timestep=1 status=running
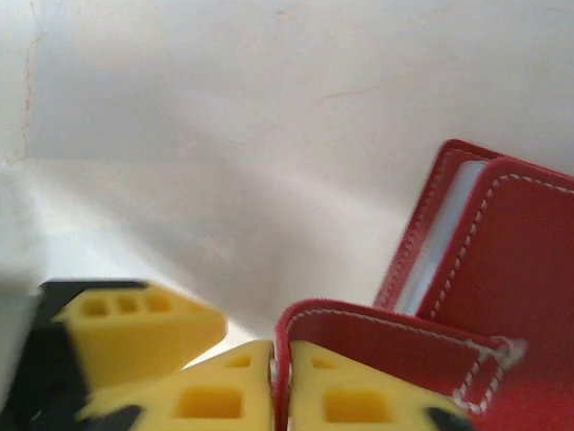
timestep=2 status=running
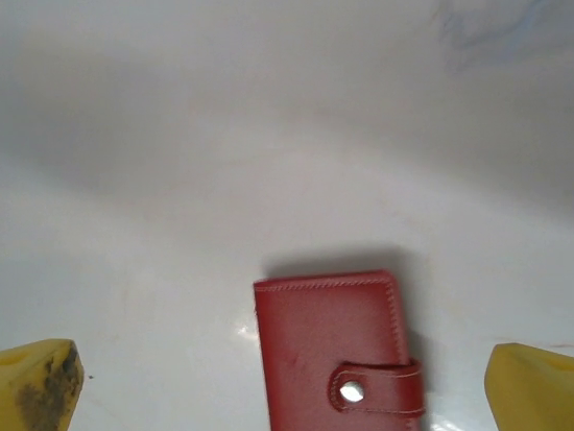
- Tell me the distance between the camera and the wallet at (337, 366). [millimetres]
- 194 mm
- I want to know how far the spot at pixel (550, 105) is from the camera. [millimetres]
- 173 mm
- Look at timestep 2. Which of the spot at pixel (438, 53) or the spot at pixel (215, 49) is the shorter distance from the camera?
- The spot at pixel (438, 53)
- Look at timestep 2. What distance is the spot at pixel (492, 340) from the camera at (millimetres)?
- 183 mm
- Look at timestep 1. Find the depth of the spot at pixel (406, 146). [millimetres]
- 154 mm
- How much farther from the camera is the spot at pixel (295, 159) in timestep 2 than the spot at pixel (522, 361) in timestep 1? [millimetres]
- 103 mm
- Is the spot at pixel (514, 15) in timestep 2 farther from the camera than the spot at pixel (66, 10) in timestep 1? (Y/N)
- N
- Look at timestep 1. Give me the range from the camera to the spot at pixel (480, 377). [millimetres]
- 122 mm
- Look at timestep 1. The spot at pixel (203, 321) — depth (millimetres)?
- 163 mm
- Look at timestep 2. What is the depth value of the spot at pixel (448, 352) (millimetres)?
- 191 mm
